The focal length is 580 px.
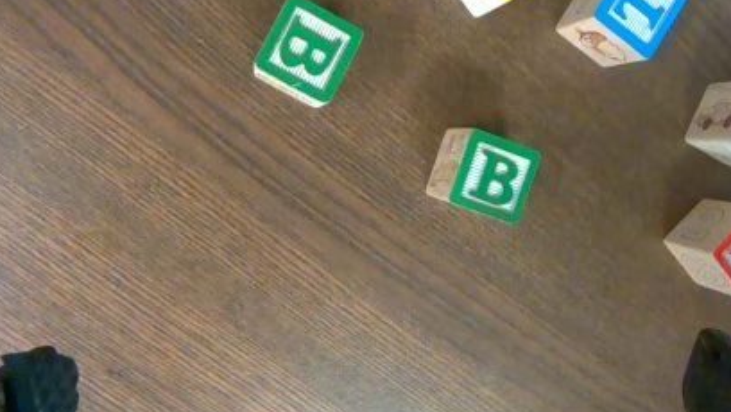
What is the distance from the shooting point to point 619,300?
27.0cm

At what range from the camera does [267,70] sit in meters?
0.20

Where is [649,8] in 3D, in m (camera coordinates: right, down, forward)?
(0.111, -0.078, 0.223)

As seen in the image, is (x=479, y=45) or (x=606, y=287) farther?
(x=606, y=287)

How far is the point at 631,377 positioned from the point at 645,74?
0.14 metres

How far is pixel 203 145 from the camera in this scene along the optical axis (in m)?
0.23

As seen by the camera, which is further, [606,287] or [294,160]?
[606,287]

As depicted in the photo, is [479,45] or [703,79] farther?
[703,79]

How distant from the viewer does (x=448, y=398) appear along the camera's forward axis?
0.26 metres

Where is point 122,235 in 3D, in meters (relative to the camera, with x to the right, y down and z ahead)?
(-0.095, 0.011, 0.228)

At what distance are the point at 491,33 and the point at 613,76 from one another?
6.1cm

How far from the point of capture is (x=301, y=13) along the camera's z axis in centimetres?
20.0

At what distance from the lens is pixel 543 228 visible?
10.22 inches

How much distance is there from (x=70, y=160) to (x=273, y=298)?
0.10m

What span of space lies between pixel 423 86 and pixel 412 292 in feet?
0.29

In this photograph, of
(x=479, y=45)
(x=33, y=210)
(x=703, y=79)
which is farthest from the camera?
(x=703, y=79)

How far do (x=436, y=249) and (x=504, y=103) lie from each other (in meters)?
0.07

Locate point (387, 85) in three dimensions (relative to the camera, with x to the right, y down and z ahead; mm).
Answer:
(9, -50, 240)

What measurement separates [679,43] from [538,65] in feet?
0.23

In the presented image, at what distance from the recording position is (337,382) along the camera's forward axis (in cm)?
25.0

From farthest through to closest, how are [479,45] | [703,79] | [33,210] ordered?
[703,79] → [479,45] → [33,210]

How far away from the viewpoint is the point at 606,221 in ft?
0.87

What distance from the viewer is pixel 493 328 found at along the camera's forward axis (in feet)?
0.85
